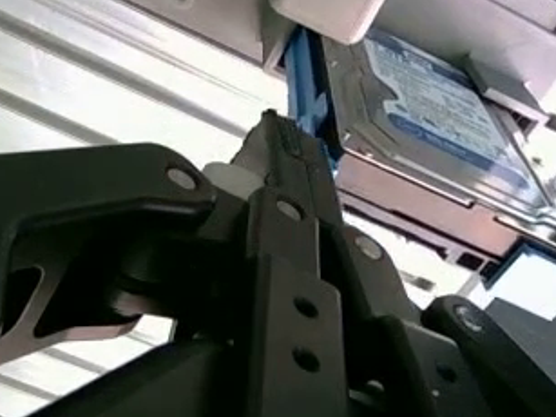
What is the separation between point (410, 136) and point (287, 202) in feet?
0.415

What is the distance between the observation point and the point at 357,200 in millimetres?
220

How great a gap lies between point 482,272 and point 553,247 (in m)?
0.023

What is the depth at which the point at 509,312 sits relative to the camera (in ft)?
4.946

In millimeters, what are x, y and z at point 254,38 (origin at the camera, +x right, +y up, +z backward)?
(-12, 83, -349)

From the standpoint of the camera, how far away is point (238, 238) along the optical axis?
0.113 metres

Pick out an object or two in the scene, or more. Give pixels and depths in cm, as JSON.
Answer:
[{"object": "disk", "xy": [437, 113], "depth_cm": 27.7}]

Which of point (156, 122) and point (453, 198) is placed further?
point (156, 122)

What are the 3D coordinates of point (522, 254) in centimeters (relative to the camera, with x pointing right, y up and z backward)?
(7.6, -1.4, -22.8)

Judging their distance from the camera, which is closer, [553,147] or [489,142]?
[489,142]

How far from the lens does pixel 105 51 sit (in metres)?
0.355

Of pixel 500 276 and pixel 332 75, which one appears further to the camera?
pixel 332 75

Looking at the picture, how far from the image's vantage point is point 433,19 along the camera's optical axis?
0.341 meters

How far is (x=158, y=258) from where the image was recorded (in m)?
0.109

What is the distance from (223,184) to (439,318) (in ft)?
0.147

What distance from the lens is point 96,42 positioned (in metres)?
0.352

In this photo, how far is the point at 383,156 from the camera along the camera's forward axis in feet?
0.715

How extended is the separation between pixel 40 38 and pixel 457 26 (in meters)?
0.203
